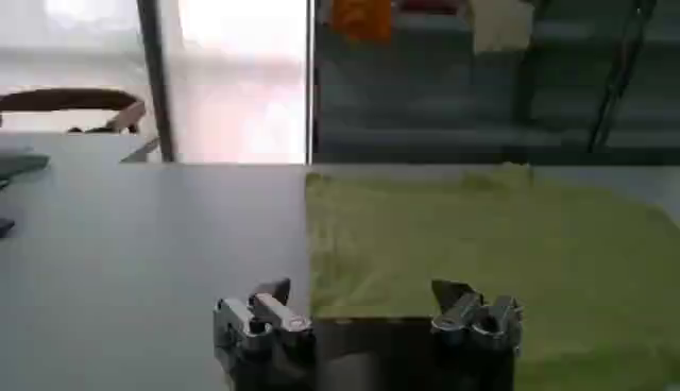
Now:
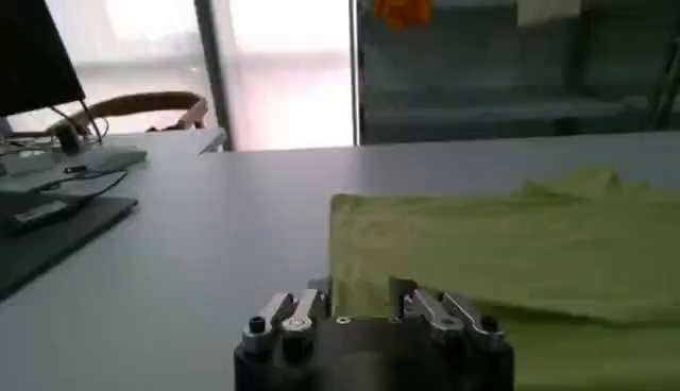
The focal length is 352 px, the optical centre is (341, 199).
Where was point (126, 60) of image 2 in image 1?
[49, 47]
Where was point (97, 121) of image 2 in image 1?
[5, 116]
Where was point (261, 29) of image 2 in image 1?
[212, 31]
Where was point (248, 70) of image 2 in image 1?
[195, 73]
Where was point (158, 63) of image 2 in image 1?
[90, 55]
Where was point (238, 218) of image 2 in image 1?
[151, 250]
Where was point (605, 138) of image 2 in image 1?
[560, 171]
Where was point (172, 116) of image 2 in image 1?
[101, 117]
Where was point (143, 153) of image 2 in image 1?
[44, 158]
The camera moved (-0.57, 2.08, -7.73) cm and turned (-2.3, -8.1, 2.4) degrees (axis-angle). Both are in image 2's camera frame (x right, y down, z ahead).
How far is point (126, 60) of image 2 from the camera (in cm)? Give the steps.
Same point in image 1: (49, 47)
Lens distortion: small
With the camera's turn undone = (49, 47) rotated by (2.3, 8.1, -2.4) degrees = (115, 56)
Parallax in x = 115 - 126 = -11 px
Pixels from centre = 115 - 341 = -226 px
Depth = (focal length * move right - pixels from centre * move ahead) / parallax = (352 * (-0.57) - (-226) * (-7.73)) / (-11) = (-200.64 - 1746.98) / (-11) = -1947.62 / (-11) = 177.1 cm
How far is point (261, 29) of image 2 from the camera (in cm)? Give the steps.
Same point in image 1: (212, 31)
Lens distortion: small
With the camera's turn undone = (212, 31) rotated by (2.3, 8.1, -2.4) degrees = (257, 25)
Parallax in x = 257 - 261 = -4 px, too small to triangulate
Depth: about 166.0 cm
